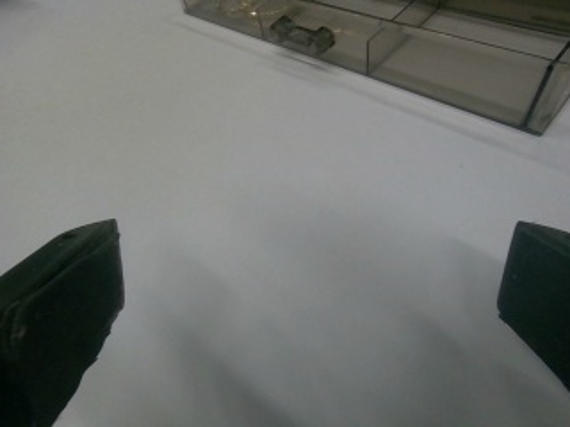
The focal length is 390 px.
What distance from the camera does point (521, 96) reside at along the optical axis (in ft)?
0.479

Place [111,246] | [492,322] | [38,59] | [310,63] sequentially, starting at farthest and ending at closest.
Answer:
[38,59], [310,63], [492,322], [111,246]

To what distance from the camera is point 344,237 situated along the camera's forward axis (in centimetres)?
13.8

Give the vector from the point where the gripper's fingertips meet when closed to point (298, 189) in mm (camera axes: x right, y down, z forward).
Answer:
(1, -16, 42)

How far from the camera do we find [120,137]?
0.190 meters

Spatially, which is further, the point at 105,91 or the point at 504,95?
the point at 105,91

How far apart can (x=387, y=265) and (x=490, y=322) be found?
0.033 meters

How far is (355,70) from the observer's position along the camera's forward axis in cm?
19.0

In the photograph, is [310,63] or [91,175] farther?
[310,63]

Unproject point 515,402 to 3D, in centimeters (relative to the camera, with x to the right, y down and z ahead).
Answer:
(5.9, 4.9, 10.1)

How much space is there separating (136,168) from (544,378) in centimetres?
16.7

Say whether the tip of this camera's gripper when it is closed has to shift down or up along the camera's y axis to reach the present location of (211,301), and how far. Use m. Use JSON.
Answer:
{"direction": "down", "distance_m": 0.023}

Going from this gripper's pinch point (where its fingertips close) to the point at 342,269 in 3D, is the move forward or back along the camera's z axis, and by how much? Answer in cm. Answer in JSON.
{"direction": "forward", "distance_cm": 1.8}

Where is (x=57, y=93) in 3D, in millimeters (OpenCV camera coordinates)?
(-136, -72, 225)

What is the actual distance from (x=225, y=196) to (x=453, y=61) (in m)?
0.103

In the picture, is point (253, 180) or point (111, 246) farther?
point (253, 180)

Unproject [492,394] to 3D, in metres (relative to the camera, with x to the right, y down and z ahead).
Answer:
(0.054, 0.047, 0.103)

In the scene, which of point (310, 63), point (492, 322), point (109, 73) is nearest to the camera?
point (492, 322)

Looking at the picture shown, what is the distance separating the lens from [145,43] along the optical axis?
0.805 ft

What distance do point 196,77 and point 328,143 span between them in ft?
0.307

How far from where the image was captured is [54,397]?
6.0 cm

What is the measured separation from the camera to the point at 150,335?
0.125 m

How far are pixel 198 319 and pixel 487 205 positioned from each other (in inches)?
4.21

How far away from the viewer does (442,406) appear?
0.103 metres

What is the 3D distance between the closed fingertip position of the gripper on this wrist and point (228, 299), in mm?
36

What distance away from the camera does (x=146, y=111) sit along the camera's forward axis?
0.201m

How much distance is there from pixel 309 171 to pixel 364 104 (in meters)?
0.048
